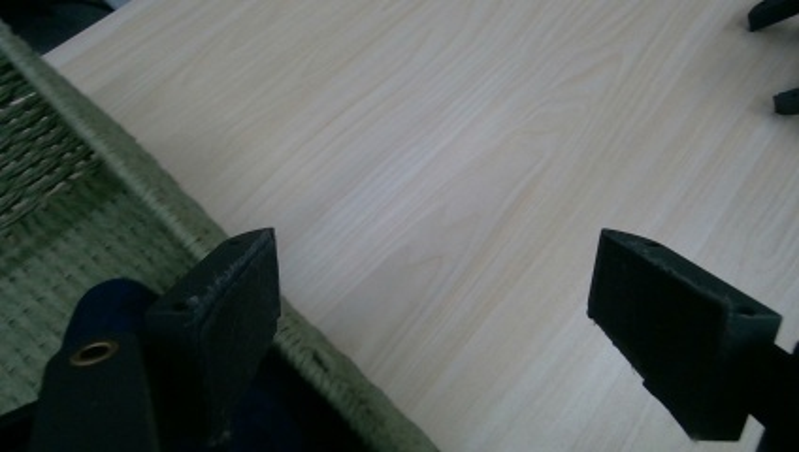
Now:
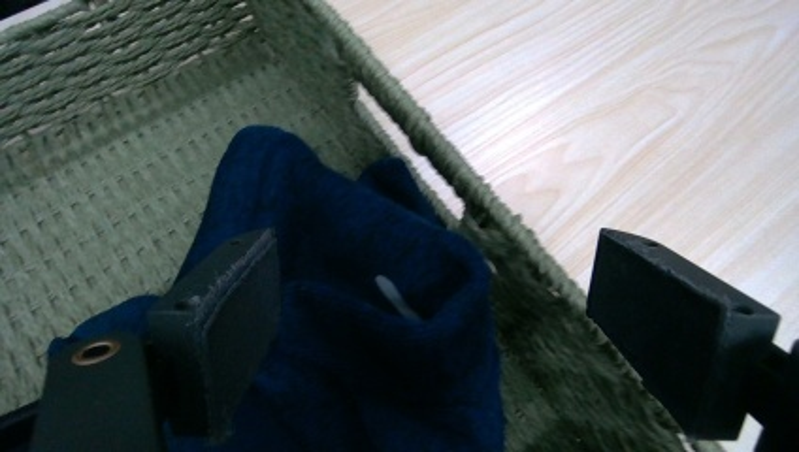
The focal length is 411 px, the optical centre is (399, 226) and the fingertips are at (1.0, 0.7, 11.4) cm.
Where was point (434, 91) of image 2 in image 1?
[310, 175]
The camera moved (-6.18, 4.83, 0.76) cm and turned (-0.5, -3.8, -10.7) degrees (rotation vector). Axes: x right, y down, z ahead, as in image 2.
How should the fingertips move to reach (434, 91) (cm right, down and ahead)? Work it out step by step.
Match in image 1: (310, 175)
Lens distortion: small
With the camera's turn undone = (310, 175) rotated by (0.5, 3.8, 10.7) degrees = (349, 159)
Parallax in x = 349 - 434 = -85 px
Pixels from centre = 349 - 399 = -50 px
Depth = (focal length · move right - pixels from centre · move ahead) / parallax = (411 · (-6.18) - (-50) · 0.76) / (-85) = (-2539.98 - (-38)) / (-85) = -2501.98 / (-85) = 29.4 cm
Right of the camera = (x - centre x) · depth / focal length = (434 - 399) · 29.4 / 411 = 2.5 cm
Down from the camera = (y - centre y) · depth / focal length = (91 - 226) · 29.4 / 411 = -9.7 cm
From the fingertips = (right, down, depth) - fingertips = (2.5, -9.7, 29.4) - (1.0, 0.7, 11.4) = (1.5, -10.4, 18.0) cm
Would closing now pinch that exact spot? no
